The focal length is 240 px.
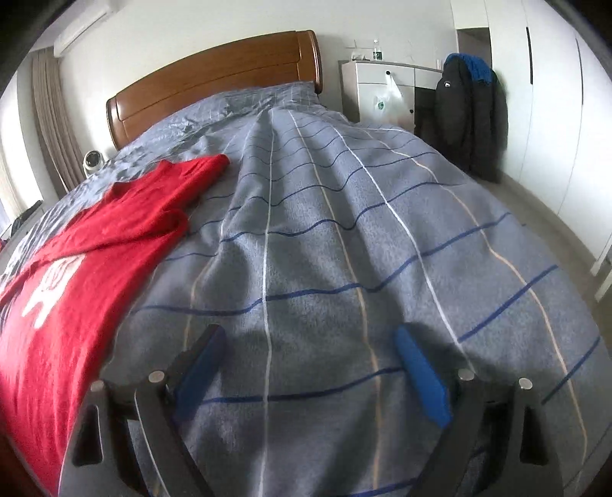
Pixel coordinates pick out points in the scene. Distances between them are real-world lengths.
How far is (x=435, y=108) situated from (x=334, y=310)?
1.64 m

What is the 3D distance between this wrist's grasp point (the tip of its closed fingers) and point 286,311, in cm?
3.1

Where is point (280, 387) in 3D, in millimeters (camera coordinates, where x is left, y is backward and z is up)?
(11, -83, -49)

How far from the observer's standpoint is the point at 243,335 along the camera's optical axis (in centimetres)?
10.1

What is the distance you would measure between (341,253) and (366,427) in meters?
0.09

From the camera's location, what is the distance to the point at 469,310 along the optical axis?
0.09 m

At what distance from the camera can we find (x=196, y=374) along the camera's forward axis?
7.1 cm

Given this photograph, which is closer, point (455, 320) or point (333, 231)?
point (455, 320)

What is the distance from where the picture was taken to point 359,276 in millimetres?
118

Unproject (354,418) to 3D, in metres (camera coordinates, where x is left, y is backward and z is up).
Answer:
(-0.017, -0.073, -0.058)

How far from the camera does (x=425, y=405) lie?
6.6 cm

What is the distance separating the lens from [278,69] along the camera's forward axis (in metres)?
1.22

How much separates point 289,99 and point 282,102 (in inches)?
1.99

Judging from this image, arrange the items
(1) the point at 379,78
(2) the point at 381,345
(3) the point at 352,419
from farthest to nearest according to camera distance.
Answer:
(1) the point at 379,78 > (2) the point at 381,345 > (3) the point at 352,419

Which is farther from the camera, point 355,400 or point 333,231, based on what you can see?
point 333,231

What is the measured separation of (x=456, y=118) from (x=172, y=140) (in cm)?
157.9

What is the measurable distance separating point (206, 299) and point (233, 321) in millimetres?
22

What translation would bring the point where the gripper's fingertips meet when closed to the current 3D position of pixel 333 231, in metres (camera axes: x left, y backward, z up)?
(-0.014, -0.011, 0.055)

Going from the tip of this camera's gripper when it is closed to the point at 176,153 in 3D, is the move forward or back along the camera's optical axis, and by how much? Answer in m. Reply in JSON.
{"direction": "forward", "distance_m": 0.390}

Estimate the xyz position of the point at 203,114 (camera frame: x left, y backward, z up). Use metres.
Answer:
(0.586, -1.034, 0.821)

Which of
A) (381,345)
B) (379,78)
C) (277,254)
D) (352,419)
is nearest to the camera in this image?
(352,419)

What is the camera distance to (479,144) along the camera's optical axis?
3.557ft

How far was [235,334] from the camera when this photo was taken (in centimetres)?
10.2

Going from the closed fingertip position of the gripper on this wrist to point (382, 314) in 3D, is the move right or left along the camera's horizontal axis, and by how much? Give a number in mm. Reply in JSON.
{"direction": "right", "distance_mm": 33}

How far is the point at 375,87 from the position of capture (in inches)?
43.05

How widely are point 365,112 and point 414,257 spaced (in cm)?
145.4

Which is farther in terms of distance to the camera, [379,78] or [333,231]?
[379,78]
